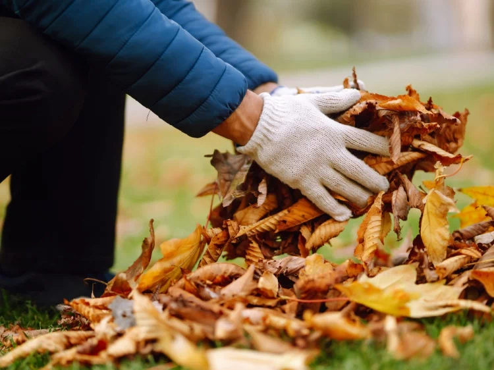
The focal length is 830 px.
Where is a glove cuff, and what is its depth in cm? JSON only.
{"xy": [266, 125], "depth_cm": 106.3}
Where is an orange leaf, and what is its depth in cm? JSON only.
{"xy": [389, 163], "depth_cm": 109.2}
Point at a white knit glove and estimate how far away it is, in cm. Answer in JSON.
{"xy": [317, 149], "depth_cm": 106.3}
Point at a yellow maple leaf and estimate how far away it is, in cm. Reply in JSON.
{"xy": [406, 293], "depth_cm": 87.7}
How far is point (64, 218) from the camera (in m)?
1.284
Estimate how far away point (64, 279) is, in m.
1.260
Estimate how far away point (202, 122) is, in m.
1.039
